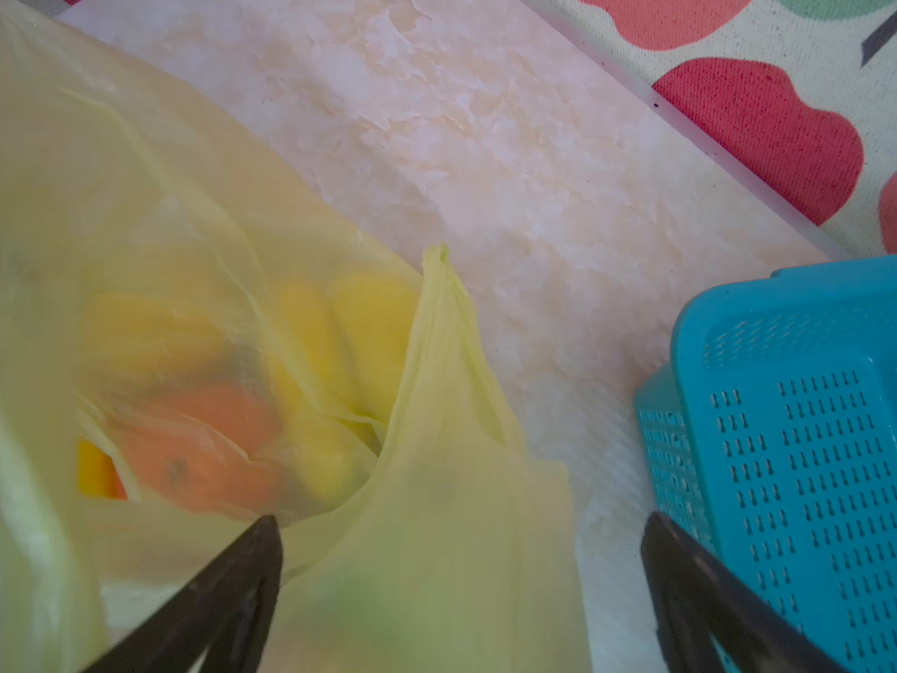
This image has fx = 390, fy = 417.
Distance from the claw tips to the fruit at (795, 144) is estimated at 15 inches.
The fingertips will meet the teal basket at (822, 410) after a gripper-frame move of 10 inches to the right, 4 inches down and 6 inches forward.
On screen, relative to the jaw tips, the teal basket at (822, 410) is higher.
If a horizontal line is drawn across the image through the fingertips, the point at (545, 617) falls below it.
